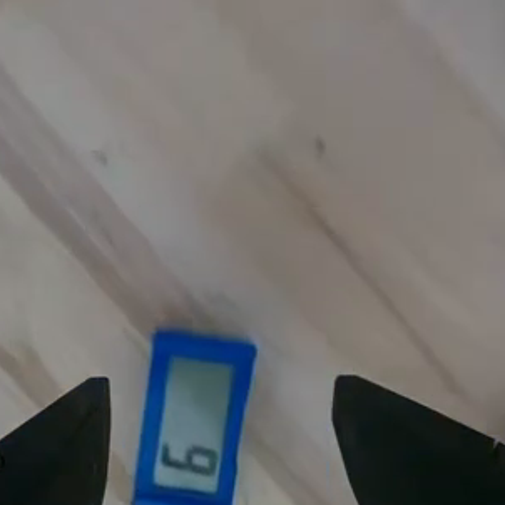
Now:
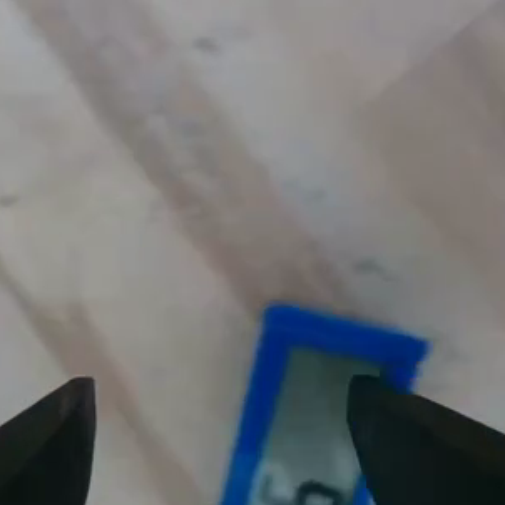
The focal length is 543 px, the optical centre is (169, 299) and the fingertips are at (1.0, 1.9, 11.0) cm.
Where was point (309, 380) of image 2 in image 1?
[185, 378]
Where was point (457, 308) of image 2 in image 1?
[279, 322]
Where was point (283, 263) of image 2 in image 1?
[164, 301]
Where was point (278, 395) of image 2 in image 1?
[166, 390]
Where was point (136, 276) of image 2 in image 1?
[65, 317]
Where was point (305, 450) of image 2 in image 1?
[187, 426]
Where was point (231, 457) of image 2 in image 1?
[140, 436]
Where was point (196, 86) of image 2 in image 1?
[96, 185]
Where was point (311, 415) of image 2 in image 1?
[189, 401]
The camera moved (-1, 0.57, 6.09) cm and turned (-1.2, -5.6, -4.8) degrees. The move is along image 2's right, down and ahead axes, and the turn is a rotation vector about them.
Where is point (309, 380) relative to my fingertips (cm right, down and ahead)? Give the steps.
Match in image 1: (185, 378)
Lens distortion: small
Without the rotation = (185, 378) rotated by (1.2, 5.6, 4.8) degrees = (232, 370)
Parallax in x = 232 - 309 = -77 px
Pixels from centre = 232 - 169 = 63 px
Depth = (focal length * move right - pixels from centre * move ahead) / parallax = (543 * (-1) - 63 * 6.09) / (-77) = (-543 - 383.67) / (-77) = -926.67 / (-77) = 12.0 cm
Right of the camera = (x - centre x) * depth / focal length = (309 - 169) * 12.0 / 543 = 3.1 cm
Down from the camera = (y - centre y) * depth / focal length = (380 - 299) * 12.0 / 543 = 1.8 cm
Offset = (right, down, depth) - fingertips = (3.1, 1.8, 12.0) - (1.0, 1.9, 11.0) = (2.1, -0.1, 1.0) cm
Would the fingertips close on that exact spot? maybe
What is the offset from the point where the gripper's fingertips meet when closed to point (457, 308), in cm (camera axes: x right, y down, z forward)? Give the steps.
Match in image 1: (279, 322)
Lens distortion: small
Without the rotation = (279, 322) rotated by (1.2, 5.6, 4.8) degrees = (333, 323)
Parallax in x = 333 - 457 = -124 px
Pixels from centre = 333 - 169 = 164 px
Depth = (focal length * move right - pixels from centre * move ahead) / parallax = (543 * (-1) - 164 * 6.09) / (-124) = (-543 - 998.76) / (-124) = -1541.76 / (-124) = 12.4 cm
Right of the camera = (x - centre x) * depth / focal length = (457 - 169) * 12.4 / 543 = 6.6 cm
Down from the camera = (y - centre y) * depth / focal length = (308 - 299) * 12.4 / 543 = 0.2 cm
Offset = (right, down, depth) - fingertips = (6.6, 0.2, 12.4) - (1.0, 1.9, 11.0) = (5.6, -1.7, 1.4) cm
Would the fingertips close on that exact spot? no
